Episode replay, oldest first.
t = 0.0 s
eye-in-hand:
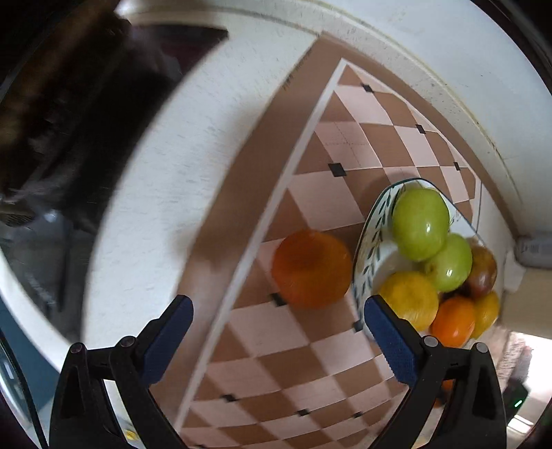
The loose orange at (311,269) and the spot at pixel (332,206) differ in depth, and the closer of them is the loose orange at (311,269).
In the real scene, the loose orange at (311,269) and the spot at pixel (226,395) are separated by 15.9 centimetres, point to point.
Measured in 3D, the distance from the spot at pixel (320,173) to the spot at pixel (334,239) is 6.8 centimetres.
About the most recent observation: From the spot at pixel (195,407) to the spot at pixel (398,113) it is 39.8 centimetres.
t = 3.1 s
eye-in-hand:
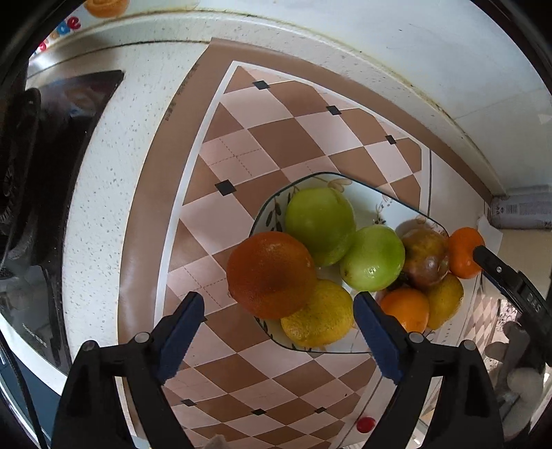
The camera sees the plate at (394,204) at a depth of 18.7 centimetres.
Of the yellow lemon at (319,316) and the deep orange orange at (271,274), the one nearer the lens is the deep orange orange.
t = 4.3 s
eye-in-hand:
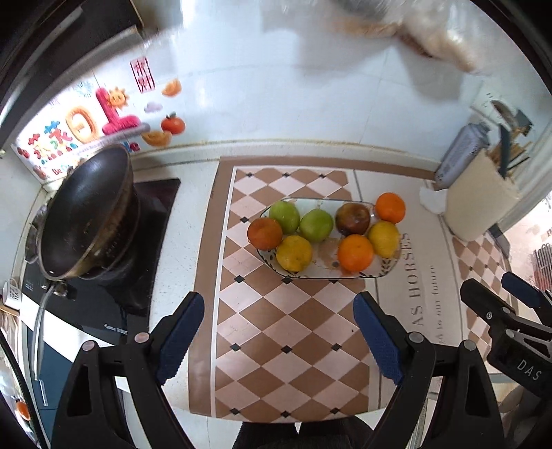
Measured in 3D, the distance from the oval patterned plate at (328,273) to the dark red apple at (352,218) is 10.3 centimetres.
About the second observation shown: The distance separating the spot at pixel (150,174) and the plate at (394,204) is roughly 23.4 centimetres.
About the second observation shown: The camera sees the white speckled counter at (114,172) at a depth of 15.3 centimetres.
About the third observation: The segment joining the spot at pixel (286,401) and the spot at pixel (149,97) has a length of 63.6 centimetres.
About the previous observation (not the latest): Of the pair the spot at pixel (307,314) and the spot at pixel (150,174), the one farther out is the spot at pixel (150,174).
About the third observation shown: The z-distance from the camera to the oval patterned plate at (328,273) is 35.2 centimetres.
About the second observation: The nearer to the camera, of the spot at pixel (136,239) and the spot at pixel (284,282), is the spot at pixel (284,282).
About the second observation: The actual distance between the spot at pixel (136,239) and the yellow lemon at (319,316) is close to 16.6 centimetres.
